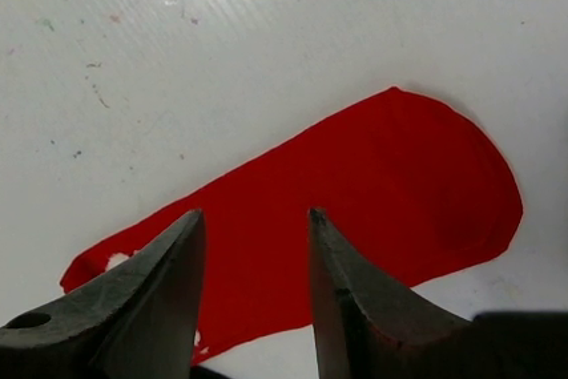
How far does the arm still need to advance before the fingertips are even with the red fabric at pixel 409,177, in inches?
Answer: 2.2 in
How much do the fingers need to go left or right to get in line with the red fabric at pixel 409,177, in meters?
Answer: 0.063 m to the right
